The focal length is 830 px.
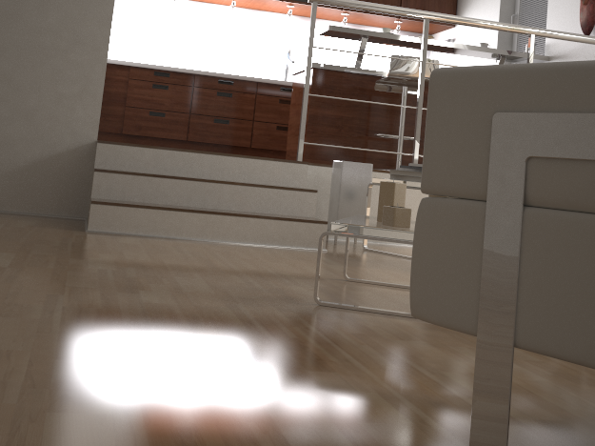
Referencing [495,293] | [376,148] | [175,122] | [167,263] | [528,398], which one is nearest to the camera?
[495,293]

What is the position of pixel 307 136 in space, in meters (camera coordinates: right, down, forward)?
(0.07, -0.66, 6.41)

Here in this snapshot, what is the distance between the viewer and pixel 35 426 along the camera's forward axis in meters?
1.24

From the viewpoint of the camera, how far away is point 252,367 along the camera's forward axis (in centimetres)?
172

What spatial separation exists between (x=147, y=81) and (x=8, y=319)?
19.9 ft

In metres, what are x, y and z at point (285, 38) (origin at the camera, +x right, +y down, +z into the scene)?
(-0.13, -1.93, 8.65)

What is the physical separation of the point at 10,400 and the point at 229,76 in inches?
266

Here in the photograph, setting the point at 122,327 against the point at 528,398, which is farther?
the point at 122,327

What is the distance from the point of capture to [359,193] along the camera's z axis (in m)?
4.87

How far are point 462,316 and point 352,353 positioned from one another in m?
0.74

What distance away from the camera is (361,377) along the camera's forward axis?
1.73m

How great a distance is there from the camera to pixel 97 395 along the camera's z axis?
1420 millimetres

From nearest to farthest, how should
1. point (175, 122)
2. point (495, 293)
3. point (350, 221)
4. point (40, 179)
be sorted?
point (495, 293)
point (350, 221)
point (40, 179)
point (175, 122)

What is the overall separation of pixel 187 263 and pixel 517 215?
7.34 feet

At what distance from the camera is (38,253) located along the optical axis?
3095mm

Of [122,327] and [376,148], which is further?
[376,148]

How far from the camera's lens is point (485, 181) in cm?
121

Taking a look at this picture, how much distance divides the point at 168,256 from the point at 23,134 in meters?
1.75

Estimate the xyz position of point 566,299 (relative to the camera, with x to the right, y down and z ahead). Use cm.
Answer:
(35, 10, 111)

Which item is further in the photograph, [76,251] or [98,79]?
[98,79]

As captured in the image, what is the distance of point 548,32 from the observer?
545 centimetres

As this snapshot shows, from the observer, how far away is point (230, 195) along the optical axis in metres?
4.51

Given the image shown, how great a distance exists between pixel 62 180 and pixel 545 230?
4004 mm
